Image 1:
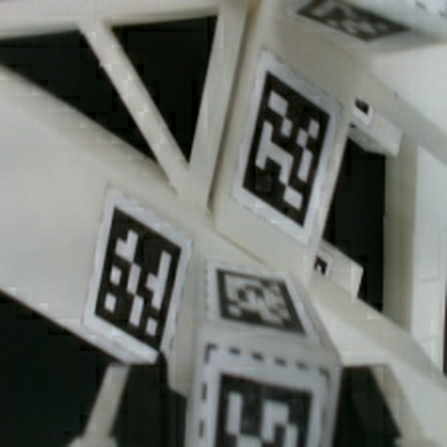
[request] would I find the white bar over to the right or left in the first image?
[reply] left
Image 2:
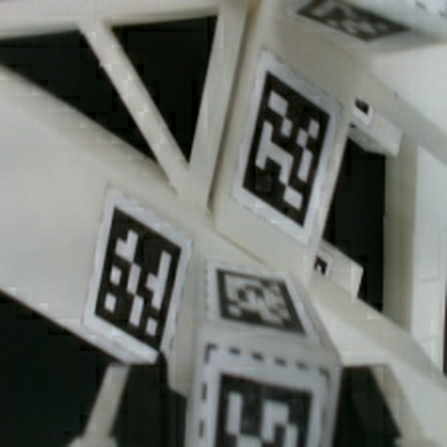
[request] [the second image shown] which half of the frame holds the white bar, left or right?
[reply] left
